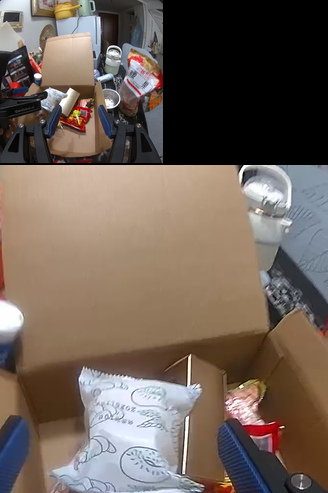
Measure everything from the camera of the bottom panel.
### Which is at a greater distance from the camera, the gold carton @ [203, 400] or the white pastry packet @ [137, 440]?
gold carton

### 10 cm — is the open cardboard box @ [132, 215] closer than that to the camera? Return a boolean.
false

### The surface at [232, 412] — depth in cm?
26.1

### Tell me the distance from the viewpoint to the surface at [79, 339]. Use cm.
22.3

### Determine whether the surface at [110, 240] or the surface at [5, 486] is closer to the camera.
surface at [5, 486]

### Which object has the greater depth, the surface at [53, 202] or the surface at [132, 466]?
surface at [53, 202]

